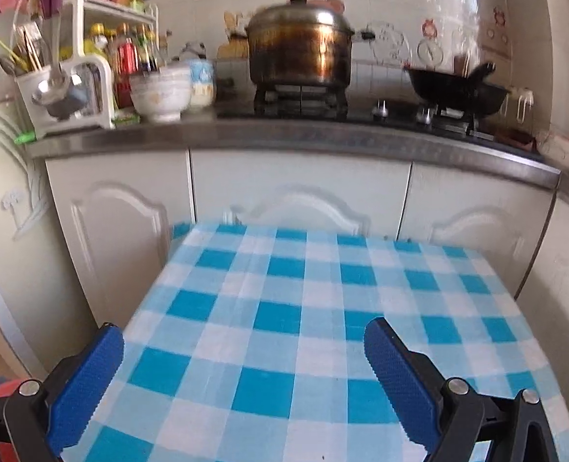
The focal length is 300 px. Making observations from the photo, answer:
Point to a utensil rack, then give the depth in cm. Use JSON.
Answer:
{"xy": [71, 67], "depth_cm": 42.9}

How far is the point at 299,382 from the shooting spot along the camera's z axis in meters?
0.280

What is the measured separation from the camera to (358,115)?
56.3 cm

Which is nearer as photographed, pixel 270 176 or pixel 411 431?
pixel 411 431

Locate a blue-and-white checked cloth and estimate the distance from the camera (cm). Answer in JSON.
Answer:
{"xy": [276, 351], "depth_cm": 31.5}

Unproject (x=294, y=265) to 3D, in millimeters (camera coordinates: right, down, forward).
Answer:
(17, 54, 469)

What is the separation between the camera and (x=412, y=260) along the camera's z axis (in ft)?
1.653

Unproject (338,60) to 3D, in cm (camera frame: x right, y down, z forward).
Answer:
(13.3, -38.3, 59.4)

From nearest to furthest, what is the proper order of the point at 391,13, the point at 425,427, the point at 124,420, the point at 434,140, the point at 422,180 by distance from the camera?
the point at 425,427, the point at 124,420, the point at 434,140, the point at 422,180, the point at 391,13

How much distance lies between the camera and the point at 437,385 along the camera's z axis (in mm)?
72

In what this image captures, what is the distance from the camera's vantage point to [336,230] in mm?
576

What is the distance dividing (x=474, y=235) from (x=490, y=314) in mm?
227

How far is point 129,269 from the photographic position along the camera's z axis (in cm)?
66.6

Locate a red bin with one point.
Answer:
(5, 455)

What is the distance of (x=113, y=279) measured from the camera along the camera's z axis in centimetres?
68.9

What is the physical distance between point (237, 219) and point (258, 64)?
0.368 m

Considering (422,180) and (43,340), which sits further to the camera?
(43,340)

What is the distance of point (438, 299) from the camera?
41.1 centimetres

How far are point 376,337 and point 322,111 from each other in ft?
2.003

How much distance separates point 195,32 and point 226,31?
113 mm
